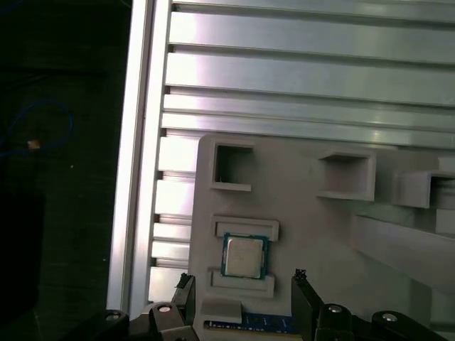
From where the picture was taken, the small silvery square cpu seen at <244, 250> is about 23.6 centimetres away.
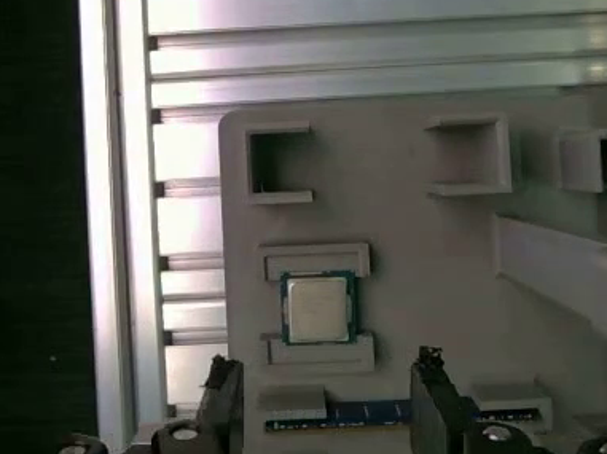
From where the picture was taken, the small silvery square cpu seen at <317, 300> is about 31.9 centimetres away.
